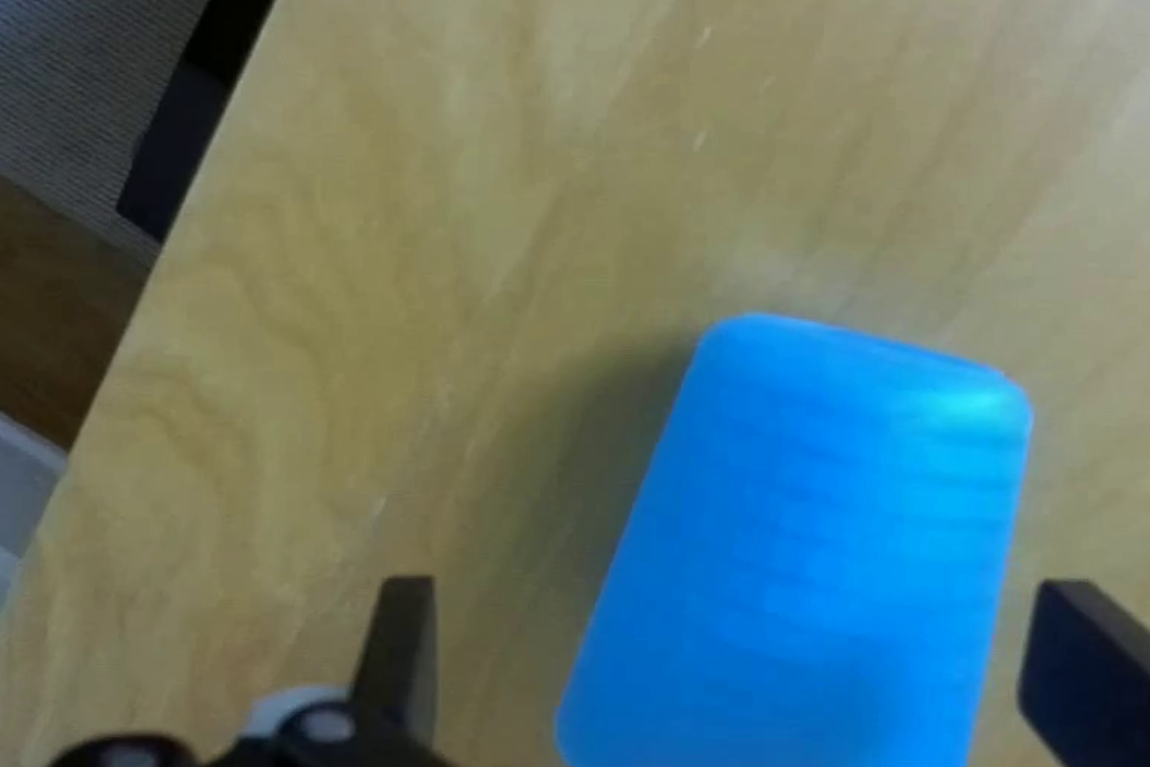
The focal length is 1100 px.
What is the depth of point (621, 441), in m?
0.23
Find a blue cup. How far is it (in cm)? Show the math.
Position in the image: (769, 706)
Edges: (615, 557), (991, 640)
Span in pixels = √((991 − 615)² + (640 − 557)²) = 385 px
Real span ≈ 6.3 cm
Depth = focal length × real span ÷ span in pixels = 1100 × 6.3 ÷ 385 = 18.0 cm
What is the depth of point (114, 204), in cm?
102.4
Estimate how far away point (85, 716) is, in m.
0.28
